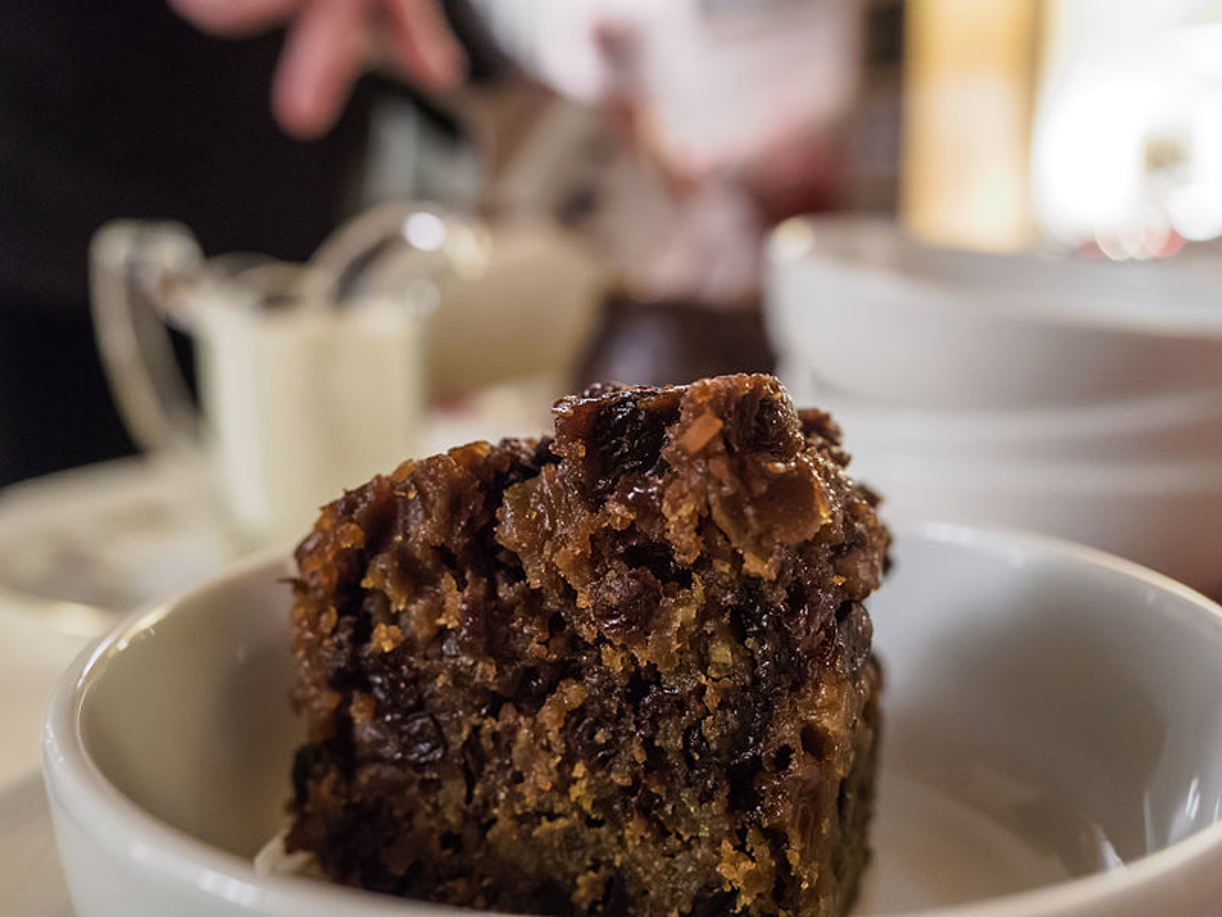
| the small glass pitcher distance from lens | 19.3 in |
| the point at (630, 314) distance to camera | 21.2 in |
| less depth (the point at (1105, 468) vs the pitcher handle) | the point at (1105, 468) |
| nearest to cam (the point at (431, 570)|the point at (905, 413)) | the point at (431, 570) |
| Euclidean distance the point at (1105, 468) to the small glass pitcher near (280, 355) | 9.3 in |
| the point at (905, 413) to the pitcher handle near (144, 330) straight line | 9.8 in |
